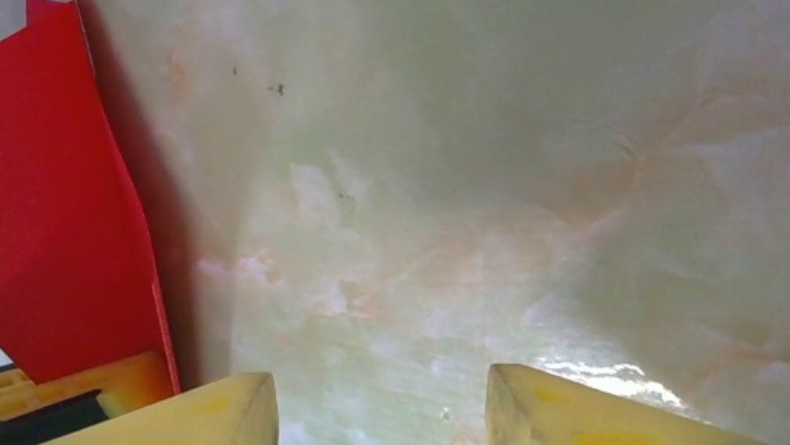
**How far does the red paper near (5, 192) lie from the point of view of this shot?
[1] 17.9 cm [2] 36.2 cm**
1

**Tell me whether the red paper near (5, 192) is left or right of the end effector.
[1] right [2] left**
2

